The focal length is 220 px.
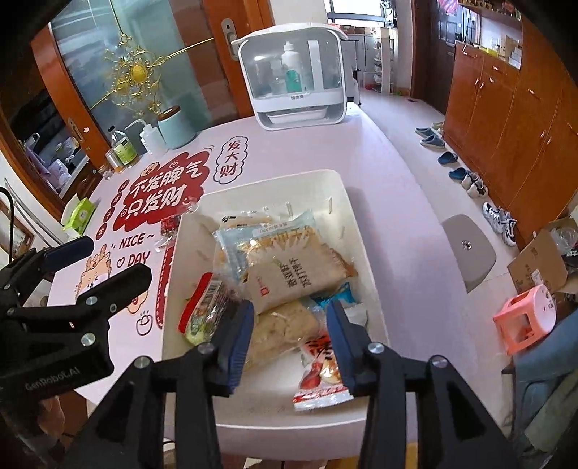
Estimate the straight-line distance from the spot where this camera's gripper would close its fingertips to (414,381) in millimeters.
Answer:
82

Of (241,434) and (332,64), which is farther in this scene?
(332,64)

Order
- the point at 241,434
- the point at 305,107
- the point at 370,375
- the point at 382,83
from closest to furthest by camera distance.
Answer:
the point at 370,375 < the point at 241,434 < the point at 305,107 < the point at 382,83

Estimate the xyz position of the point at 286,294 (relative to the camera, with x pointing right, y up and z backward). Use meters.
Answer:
(-0.003, -0.051, -0.242)

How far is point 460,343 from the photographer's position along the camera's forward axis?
0.219 metres

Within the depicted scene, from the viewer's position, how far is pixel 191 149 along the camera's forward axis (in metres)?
0.605

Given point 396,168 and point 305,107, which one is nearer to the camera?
point 396,168

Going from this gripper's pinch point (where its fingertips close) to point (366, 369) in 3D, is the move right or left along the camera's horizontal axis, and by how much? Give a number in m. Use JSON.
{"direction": "right", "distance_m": 0.028}

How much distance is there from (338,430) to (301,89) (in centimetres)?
68.8

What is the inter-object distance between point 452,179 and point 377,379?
1.833 m

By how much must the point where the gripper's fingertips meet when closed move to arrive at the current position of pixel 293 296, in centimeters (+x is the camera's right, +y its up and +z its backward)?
(0.3, -1.7, -11.3)

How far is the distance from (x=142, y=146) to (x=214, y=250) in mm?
705

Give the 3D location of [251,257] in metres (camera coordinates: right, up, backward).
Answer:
(-0.048, -0.011, -0.276)

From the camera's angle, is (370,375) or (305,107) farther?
(305,107)

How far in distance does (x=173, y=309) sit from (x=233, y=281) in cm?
8.7

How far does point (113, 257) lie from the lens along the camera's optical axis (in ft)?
1.376

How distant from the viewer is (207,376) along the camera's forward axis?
6.6 centimetres

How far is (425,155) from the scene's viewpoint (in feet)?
4.852

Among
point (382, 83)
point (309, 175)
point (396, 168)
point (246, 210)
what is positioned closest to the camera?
point (309, 175)

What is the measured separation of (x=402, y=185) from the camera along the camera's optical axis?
38.0 cm

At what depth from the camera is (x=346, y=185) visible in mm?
403

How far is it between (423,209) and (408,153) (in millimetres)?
1557

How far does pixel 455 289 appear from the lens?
0.261 m

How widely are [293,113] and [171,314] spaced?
540 millimetres

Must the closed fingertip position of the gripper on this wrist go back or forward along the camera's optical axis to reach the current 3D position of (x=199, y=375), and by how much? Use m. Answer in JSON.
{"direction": "back", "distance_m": 0.067}

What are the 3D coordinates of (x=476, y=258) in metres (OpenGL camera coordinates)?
(0.663, -0.037, -0.574)

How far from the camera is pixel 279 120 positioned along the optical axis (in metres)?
0.533
